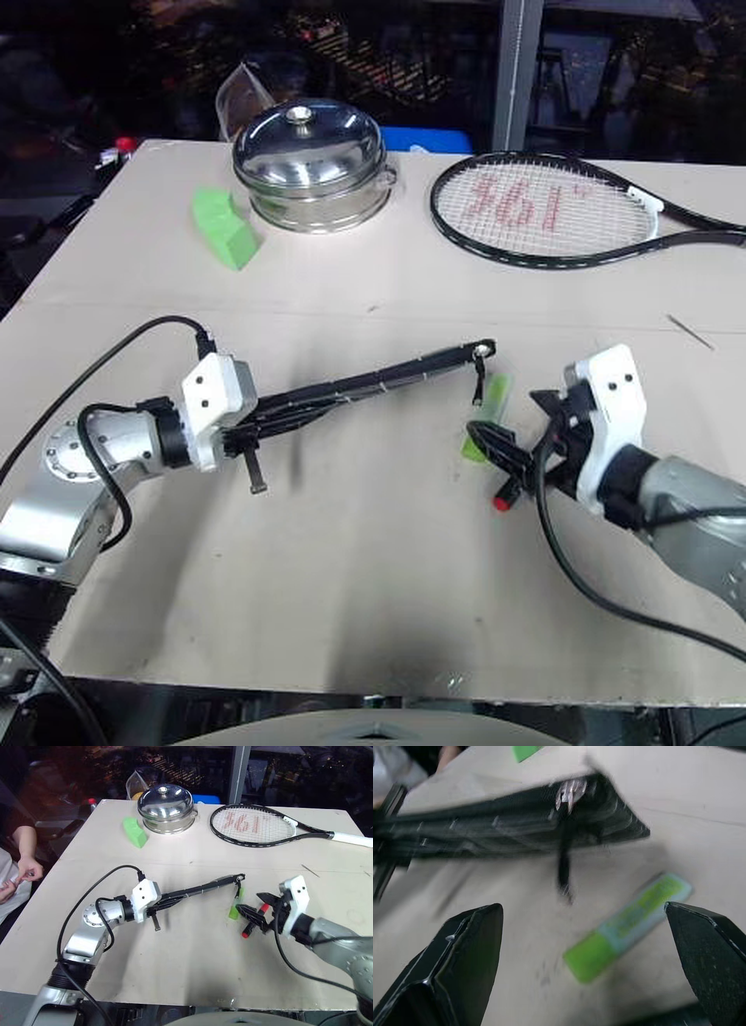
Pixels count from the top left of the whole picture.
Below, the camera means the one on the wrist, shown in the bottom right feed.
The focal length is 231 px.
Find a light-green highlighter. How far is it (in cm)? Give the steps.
Position in the image: (629, 921)
Opposite edges: (572, 971), (684, 880)
Span in the image = √((684 - 572)² + (971 - 880)²) = 144 px
True span ≈ 11.0 cm
Distance = focal length × true span / span in the image = 231 × 11.0 / 144 = 17.6 cm
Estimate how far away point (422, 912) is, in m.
0.268
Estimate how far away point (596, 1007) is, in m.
0.151
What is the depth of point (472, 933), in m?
0.069
